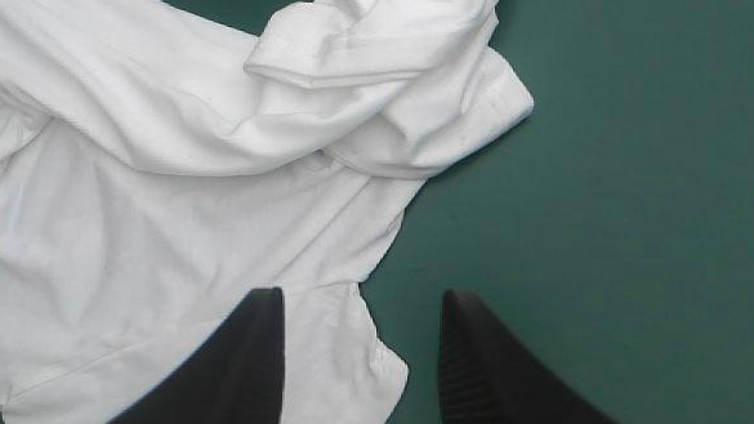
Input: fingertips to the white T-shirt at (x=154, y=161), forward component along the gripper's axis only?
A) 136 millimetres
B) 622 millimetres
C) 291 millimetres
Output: C) 291 millimetres
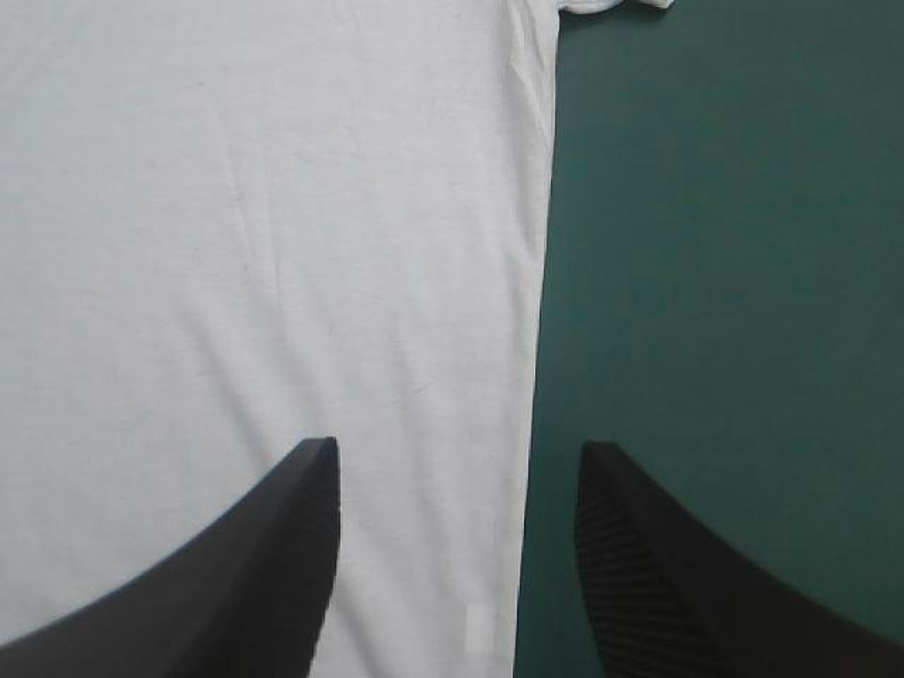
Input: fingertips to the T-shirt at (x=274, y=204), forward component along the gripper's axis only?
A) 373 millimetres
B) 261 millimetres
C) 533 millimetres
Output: B) 261 millimetres
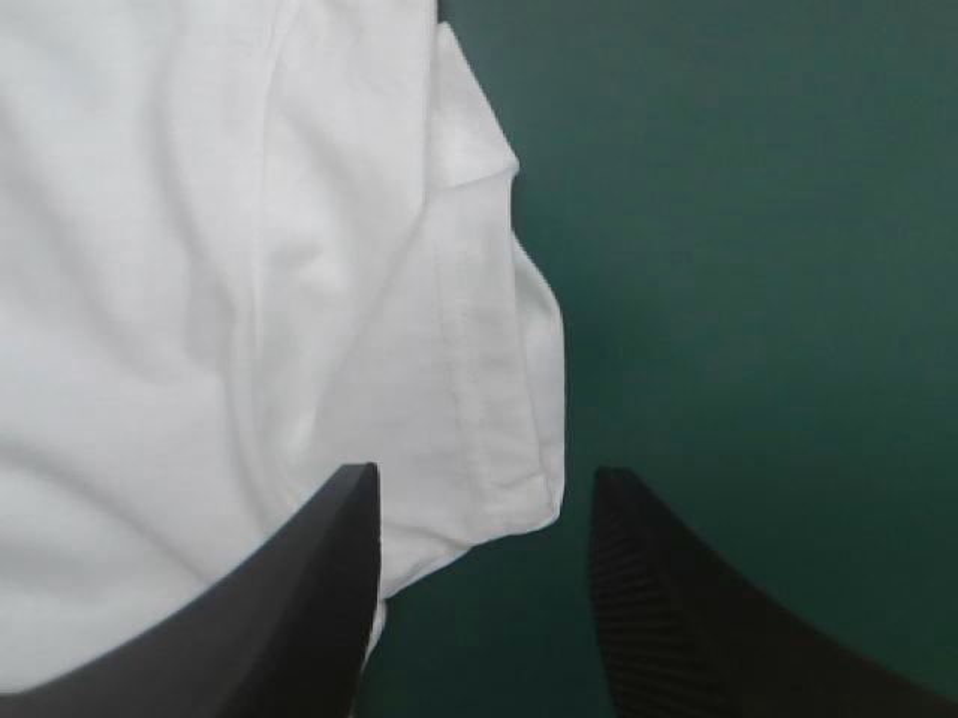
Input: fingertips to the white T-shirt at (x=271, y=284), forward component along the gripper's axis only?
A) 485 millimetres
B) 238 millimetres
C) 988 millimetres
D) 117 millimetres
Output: D) 117 millimetres
